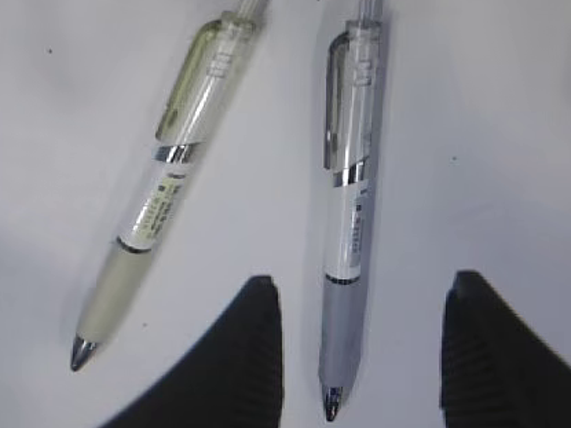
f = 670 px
fingertip approach distance the pen @ column 220, row 43 - 10.3 centimeters.
hand lateral shift for the pen @ column 220, row 43 - 3.9 centimeters to the left.
